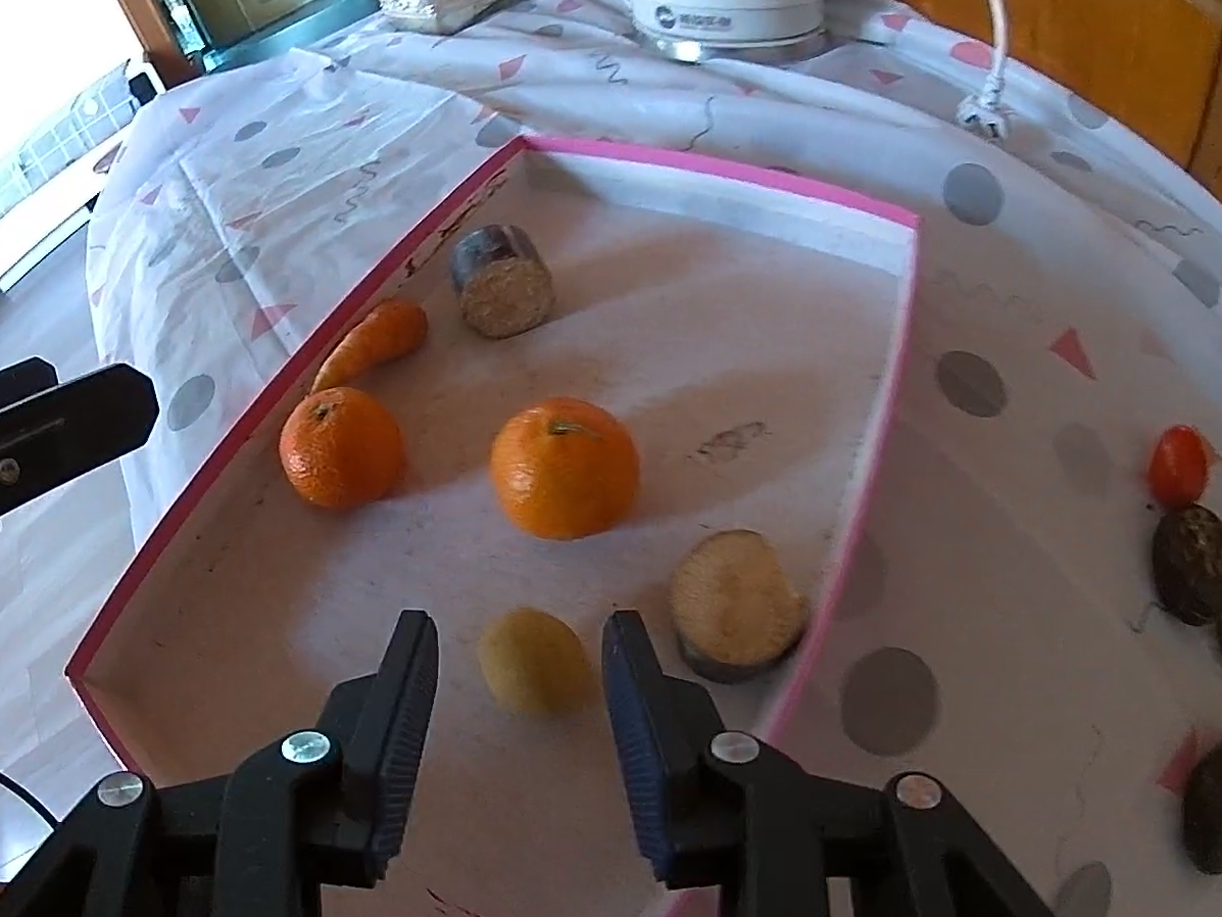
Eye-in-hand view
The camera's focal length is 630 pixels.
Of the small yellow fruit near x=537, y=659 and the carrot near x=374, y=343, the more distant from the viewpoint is the carrot.
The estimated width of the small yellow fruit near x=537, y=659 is 2.6 cm.
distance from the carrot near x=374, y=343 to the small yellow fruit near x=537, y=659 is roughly 13.0 cm
